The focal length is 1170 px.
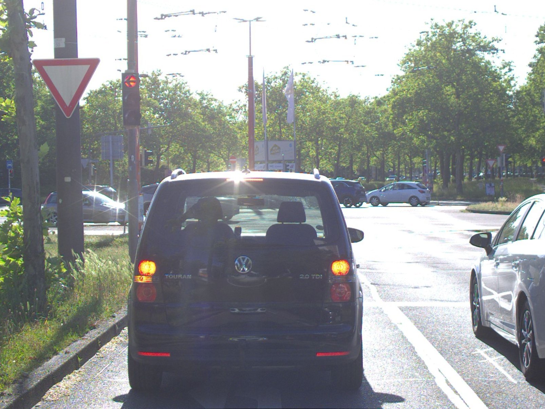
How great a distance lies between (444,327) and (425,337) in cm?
89

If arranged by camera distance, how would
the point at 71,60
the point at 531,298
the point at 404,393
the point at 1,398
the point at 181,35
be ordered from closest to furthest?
1. the point at 1,398
2. the point at 404,393
3. the point at 531,298
4. the point at 71,60
5. the point at 181,35

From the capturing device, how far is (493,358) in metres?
10.4

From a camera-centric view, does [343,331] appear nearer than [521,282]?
Yes

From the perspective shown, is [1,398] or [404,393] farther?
[404,393]

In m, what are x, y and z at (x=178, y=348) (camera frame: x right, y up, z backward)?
(-0.65, -0.99, -8.07)

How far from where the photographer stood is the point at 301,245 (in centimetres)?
803

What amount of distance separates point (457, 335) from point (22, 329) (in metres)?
4.40

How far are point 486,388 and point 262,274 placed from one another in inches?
81.4

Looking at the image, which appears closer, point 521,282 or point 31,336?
point 521,282

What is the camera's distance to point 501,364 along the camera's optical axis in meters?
9.98

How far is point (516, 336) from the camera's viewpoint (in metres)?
9.92

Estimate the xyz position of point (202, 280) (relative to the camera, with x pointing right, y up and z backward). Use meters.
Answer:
(-0.48, -0.52, -8.01)

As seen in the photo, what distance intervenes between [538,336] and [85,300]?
578 cm

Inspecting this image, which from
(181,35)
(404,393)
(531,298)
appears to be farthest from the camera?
(181,35)

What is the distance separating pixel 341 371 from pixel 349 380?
0.30ft

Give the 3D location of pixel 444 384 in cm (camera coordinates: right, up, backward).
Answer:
(132, -138, -898)

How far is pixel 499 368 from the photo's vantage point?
9.90 m

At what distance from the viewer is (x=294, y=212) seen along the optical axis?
317 inches

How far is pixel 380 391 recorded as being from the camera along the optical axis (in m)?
8.68

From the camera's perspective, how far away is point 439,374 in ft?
30.1

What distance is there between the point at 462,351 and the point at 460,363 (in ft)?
2.62

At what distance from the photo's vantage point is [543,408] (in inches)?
320
